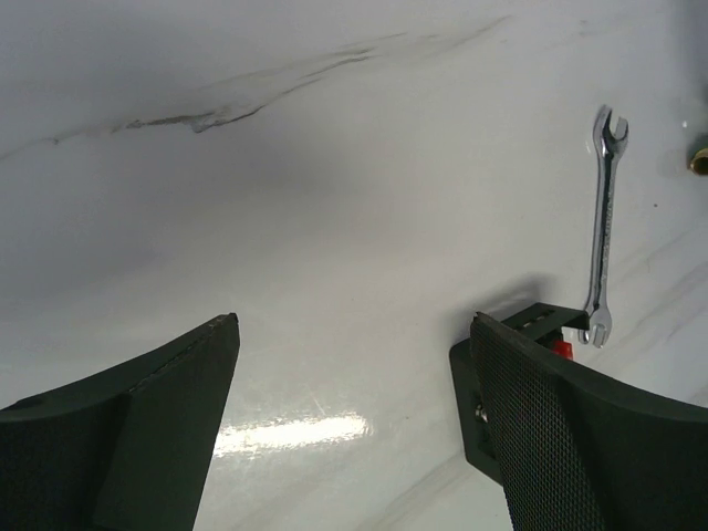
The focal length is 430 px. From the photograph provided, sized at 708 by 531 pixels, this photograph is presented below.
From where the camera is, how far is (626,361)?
35.8 cm

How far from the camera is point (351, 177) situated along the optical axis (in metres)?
0.213

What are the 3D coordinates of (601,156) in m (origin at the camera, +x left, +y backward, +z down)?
(-0.177, -0.308, -0.080)

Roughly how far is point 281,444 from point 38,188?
14.9cm

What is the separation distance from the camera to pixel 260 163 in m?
0.191

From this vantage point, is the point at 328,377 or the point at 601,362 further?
the point at 601,362

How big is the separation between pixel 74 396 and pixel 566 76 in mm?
317

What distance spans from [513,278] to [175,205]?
20.6cm

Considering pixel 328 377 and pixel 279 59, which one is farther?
pixel 328 377

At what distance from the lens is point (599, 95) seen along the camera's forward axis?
0.989ft

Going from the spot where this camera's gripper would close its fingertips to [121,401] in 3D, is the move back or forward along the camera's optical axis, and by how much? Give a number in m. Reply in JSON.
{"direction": "back", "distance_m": 0.072}

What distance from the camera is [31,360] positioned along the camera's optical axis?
157 millimetres

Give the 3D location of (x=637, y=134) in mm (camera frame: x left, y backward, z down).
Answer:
(-218, -330, -102)

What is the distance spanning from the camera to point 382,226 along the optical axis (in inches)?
8.84

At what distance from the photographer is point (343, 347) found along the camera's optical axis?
0.725 feet

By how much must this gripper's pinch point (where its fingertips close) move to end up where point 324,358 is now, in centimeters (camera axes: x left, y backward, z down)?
(0.9, -6.7, 2.8)

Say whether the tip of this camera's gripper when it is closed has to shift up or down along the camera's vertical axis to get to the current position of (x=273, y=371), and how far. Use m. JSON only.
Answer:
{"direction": "down", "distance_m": 0.031}

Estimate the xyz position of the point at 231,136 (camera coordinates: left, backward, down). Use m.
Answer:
(0.052, -0.183, -0.056)

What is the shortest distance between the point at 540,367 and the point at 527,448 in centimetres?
2.1

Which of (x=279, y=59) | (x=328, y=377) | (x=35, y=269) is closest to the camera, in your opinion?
(x=35, y=269)

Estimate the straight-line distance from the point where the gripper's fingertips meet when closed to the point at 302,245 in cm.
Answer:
6.4

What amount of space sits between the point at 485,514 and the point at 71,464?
294 mm

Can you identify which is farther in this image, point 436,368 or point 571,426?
point 436,368

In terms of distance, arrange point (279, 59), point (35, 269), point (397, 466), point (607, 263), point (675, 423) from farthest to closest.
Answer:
point (607, 263), point (397, 466), point (279, 59), point (35, 269), point (675, 423)

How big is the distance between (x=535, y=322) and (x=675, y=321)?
22.3 cm

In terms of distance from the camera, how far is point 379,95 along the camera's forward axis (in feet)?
0.709

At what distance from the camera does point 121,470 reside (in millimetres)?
78
